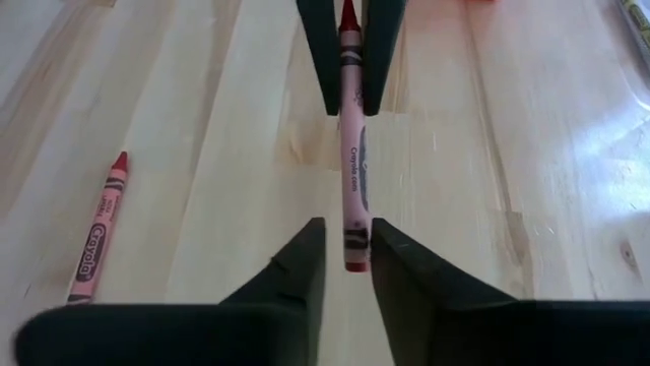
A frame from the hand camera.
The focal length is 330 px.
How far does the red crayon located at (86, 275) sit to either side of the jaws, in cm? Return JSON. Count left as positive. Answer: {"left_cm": 12.3}
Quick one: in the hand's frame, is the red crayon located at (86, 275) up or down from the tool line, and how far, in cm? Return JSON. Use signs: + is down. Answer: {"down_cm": 4.1}
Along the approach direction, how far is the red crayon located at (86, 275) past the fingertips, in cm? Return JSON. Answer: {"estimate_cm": 3.4}
